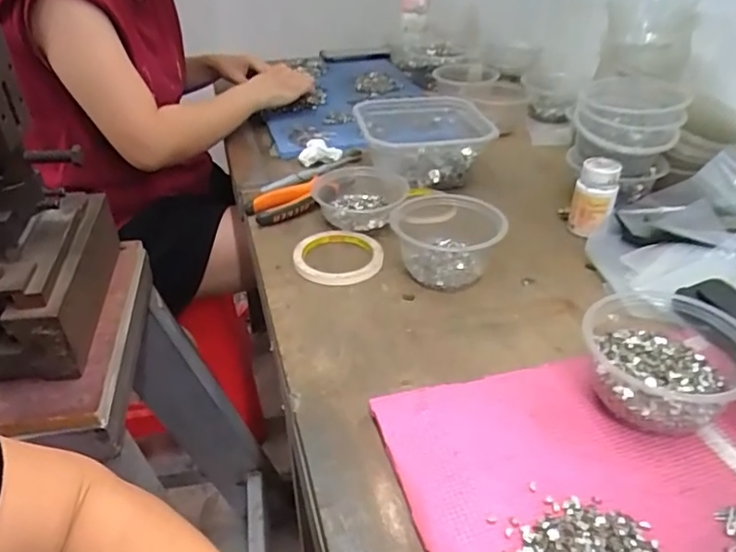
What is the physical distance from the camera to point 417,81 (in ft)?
3.556

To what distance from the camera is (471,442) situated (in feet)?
1.369

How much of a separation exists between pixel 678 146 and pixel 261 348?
1160 mm

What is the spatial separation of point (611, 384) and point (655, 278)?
0.687ft

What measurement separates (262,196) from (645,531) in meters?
0.532

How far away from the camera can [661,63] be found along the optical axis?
770mm

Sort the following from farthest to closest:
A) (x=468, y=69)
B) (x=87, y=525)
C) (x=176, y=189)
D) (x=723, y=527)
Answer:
(x=468, y=69) > (x=176, y=189) > (x=723, y=527) > (x=87, y=525)

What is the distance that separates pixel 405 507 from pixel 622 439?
16.7 centimetres

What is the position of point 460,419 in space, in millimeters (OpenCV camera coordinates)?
(69, 107, 432)

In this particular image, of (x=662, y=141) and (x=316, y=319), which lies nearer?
(x=316, y=319)

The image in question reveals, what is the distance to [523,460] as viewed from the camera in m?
0.404

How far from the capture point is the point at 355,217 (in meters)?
0.664

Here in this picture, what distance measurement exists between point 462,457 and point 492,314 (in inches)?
7.10

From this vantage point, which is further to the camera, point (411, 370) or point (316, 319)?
point (316, 319)

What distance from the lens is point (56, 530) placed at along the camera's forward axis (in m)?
0.294

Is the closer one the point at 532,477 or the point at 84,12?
the point at 532,477

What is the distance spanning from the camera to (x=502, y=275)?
1.967ft

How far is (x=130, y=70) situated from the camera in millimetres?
783

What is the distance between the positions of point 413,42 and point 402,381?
3.152 feet

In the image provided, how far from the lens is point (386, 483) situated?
1.316 ft

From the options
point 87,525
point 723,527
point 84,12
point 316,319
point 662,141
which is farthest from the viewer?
point 84,12

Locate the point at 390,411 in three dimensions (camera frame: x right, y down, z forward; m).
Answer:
(0.017, 0.104, 0.439)

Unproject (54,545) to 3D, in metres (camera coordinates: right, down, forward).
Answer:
(-0.163, 0.140, 0.293)
